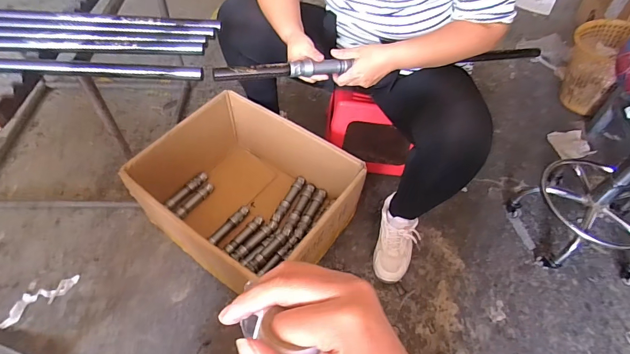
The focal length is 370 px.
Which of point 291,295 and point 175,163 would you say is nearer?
point 291,295

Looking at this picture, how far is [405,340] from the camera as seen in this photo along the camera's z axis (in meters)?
0.885

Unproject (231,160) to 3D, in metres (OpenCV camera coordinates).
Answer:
(-0.262, -0.051, 1.169)

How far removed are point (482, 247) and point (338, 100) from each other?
1.842 feet

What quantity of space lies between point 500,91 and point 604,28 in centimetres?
34.5

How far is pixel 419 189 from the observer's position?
2.563 ft

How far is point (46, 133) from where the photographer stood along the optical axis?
1192 mm

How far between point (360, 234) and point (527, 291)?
17.57 inches

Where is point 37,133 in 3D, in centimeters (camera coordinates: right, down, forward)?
(-88.7, -13.9, 118.8)

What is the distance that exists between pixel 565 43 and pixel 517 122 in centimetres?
48.3

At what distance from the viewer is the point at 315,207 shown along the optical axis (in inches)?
40.71

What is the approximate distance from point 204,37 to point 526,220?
0.961 meters

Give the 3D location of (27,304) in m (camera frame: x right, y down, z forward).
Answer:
(-0.676, 0.299, 0.871)

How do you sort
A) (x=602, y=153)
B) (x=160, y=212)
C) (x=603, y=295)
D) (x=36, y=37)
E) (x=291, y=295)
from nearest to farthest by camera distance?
(x=291, y=295), (x=36, y=37), (x=160, y=212), (x=603, y=295), (x=602, y=153)

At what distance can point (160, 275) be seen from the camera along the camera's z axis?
92.3 cm

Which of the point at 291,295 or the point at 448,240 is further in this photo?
the point at 448,240

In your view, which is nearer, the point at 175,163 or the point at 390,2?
the point at 390,2

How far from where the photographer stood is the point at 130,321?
0.857 meters

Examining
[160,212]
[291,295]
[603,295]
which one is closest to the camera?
[291,295]

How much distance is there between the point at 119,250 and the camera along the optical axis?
96.6 centimetres

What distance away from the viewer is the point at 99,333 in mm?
842

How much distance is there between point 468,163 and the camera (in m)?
0.703

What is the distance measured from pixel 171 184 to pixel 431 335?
2.489 ft
